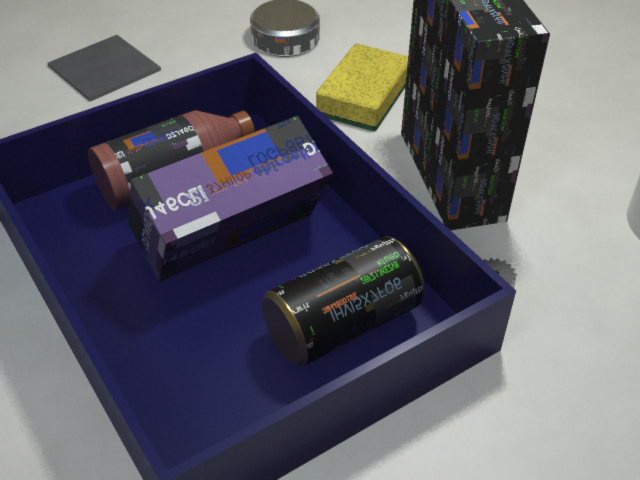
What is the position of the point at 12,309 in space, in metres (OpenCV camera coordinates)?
(-0.267, 0.060, 0.720)

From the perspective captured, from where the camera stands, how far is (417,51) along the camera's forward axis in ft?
2.616

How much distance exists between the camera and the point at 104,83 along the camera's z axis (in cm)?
95.4

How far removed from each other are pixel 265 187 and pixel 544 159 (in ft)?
1.078

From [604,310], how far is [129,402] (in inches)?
16.13

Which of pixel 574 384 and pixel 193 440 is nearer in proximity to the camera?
pixel 193 440

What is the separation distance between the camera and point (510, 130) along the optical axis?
71.9cm

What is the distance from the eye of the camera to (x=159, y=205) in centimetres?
67.6

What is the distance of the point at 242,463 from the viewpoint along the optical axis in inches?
22.16

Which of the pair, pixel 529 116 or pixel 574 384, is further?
pixel 529 116

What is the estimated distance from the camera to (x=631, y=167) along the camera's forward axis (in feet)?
2.825

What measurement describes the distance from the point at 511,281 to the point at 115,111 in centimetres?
41.2

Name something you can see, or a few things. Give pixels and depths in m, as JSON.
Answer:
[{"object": "sponge", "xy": [363, 87], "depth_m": 0.905}, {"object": "bottle", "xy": [160, 149], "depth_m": 0.782}]

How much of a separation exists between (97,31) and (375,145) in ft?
1.340

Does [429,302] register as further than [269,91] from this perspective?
No

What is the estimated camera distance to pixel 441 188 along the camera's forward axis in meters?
0.789

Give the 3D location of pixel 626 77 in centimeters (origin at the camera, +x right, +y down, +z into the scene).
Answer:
(36.2, -19.2, 97.8)

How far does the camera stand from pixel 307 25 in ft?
3.248
